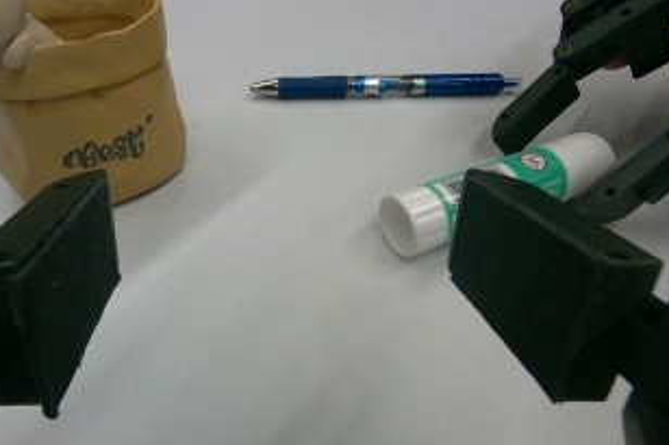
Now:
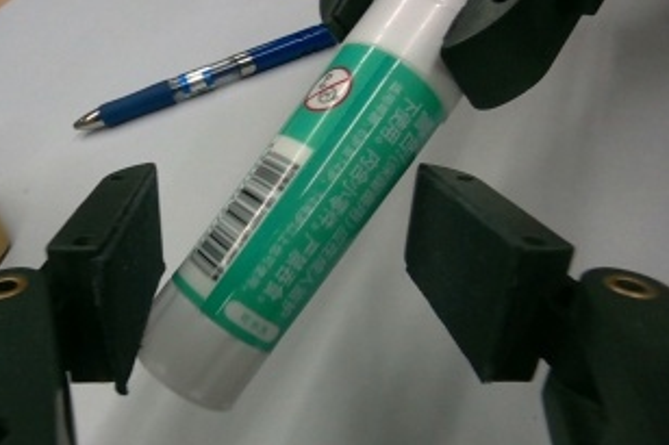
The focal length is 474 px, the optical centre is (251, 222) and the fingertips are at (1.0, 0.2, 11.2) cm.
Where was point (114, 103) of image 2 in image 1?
[294, 80]
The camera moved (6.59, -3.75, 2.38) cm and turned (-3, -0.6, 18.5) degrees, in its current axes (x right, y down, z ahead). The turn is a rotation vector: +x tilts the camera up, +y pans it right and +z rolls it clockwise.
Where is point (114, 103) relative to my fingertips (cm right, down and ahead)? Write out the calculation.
Same point in image 1: (294, 80)
Lens distortion: small
Without the rotation = (294, 80) rotated by (3, 0.6, -18.5) degrees = (248, 46)
Parallax in x = 248 - 114 = 134 px
Pixels from centre = 248 - 251 = -3 px
Depth = (focal length * move right - pixels from centre * move ahead) / parallax = (474 * 6.59 - (-3) * 2.38) / 134 = (3123.66 - (-7.14)) / 134 = 3130.8 / 134 = 23.4 cm
Right of the camera = (x - centre x) * depth / focal length = (114 - 251) * 23.4 / 474 = -6.8 cm
Down from the camera = (y - centre y) * depth / focal length = (103 - 222) * 23.4 / 474 = -5.9 cm
From the fingertips = (right, down, depth) - fingertips = (-6.8, -5.9, 23.4) - (1.0, 0.2, 11.2) = (-7.8, -6.1, 12.2) cm
Between the fingers? no
